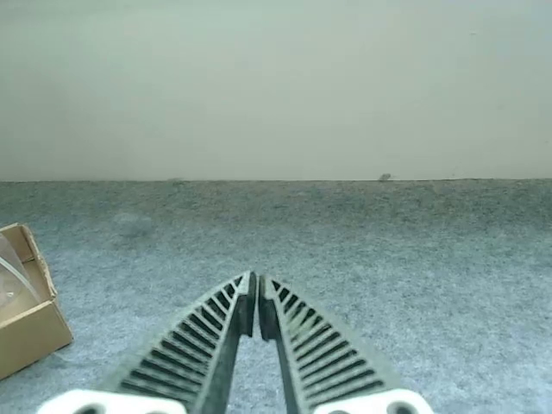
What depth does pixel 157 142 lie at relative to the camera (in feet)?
1.632

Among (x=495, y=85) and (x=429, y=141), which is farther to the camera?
(x=429, y=141)

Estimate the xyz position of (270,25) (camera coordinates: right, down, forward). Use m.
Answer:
(-0.016, -0.186, 0.398)

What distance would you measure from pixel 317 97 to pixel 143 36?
8.02 inches

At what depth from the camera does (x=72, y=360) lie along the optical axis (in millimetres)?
275

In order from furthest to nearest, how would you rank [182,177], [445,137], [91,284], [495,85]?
[182,177] > [445,137] > [495,85] > [91,284]

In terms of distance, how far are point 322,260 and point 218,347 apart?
0.253 meters

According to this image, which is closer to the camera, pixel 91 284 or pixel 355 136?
pixel 91 284

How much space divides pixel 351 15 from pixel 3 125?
18.87 inches

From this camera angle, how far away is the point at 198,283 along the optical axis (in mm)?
333

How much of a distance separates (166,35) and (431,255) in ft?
1.164

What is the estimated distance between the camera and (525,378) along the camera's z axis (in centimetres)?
22.8

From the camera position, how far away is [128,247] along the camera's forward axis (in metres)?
0.393

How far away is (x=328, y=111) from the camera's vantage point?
43.2 centimetres

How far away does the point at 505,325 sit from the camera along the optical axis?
26.2 centimetres

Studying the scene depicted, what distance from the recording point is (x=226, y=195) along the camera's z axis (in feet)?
1.529

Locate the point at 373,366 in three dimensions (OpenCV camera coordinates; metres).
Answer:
(0.019, 0.035, 0.086)

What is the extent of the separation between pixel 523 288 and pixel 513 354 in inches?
2.60

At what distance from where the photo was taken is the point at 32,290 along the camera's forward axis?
27.8cm

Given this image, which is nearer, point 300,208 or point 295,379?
point 295,379

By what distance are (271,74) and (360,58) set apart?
0.313ft

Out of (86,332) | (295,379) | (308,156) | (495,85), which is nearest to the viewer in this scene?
(295,379)

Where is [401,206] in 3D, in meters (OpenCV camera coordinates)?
(0.120, -0.001, 0.403)
